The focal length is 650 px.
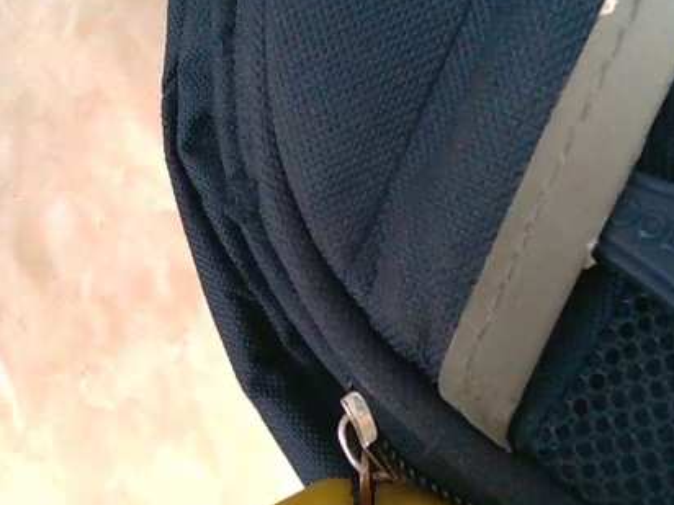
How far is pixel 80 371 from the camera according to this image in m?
0.202

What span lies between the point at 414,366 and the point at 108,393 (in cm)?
14.2

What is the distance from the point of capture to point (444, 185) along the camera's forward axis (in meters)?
0.078

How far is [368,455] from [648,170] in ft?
0.166

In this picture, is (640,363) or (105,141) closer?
(640,363)

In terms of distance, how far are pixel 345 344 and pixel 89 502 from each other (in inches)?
5.95

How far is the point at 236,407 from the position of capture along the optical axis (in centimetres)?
17.4

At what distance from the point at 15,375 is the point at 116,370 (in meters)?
0.047

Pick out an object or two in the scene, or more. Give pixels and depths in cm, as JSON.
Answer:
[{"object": "backpack", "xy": [485, 90], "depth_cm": 7.5}]

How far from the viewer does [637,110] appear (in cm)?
6.7

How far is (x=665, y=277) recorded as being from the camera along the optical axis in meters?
0.066

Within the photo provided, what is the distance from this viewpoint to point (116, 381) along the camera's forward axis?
0.194m

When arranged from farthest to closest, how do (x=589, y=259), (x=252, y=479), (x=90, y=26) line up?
(x=90, y=26)
(x=252, y=479)
(x=589, y=259)

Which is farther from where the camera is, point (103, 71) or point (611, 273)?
point (103, 71)

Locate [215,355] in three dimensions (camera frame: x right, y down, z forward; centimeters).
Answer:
(-3.4, 2.8, 17.8)

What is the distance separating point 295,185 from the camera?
91 mm

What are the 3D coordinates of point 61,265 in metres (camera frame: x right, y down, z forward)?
(-0.088, 0.004, 0.208)

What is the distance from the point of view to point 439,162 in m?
0.080
